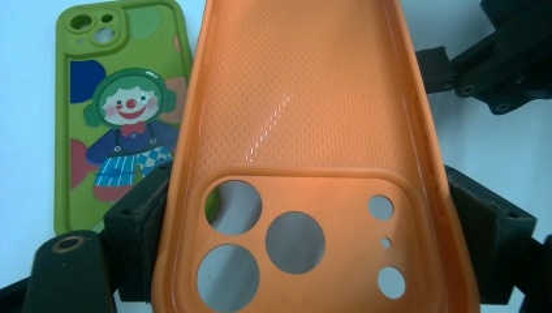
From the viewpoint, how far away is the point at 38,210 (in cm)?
14.3

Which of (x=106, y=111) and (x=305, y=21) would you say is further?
(x=106, y=111)

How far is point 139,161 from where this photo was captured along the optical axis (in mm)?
144

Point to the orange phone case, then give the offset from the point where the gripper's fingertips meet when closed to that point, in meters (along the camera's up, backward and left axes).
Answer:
(306, 118), offset (0.020, 0.025, 0.000)

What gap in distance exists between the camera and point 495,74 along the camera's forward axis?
12.4cm

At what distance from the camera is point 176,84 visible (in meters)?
0.163

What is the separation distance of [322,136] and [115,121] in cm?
12.0

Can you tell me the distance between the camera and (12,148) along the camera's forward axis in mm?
153

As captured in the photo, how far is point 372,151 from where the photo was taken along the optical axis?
0.084 m

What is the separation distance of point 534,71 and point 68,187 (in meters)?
0.221

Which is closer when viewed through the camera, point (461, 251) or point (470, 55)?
point (461, 251)

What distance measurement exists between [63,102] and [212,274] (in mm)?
122

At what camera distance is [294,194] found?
78 mm

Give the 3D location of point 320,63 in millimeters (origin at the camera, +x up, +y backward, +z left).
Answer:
(33, -98, -16)

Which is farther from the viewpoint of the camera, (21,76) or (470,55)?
(21,76)

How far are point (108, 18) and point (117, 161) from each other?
0.325 ft

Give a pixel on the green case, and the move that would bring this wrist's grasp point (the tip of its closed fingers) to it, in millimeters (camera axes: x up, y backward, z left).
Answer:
[119, 110], offset (33, -40, 95)

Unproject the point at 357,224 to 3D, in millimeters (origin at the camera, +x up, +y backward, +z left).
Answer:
(-18, -75, -22)

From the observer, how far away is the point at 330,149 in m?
0.084
